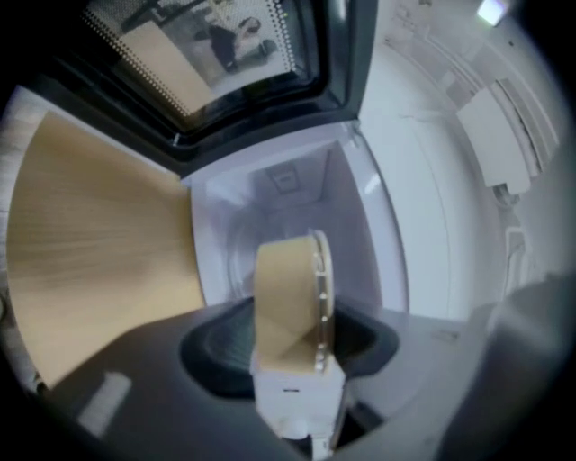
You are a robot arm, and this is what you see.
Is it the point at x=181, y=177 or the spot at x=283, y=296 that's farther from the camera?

the point at x=181, y=177

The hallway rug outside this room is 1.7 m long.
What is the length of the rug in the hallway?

1.7 m

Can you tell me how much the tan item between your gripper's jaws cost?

No, I can't tell its price from the photo.

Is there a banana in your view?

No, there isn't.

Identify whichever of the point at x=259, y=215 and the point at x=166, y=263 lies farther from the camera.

the point at x=259, y=215

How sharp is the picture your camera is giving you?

It's rather soft and blurry, with dark corners around the round fisheye view.

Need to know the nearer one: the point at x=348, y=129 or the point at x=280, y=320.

the point at x=280, y=320

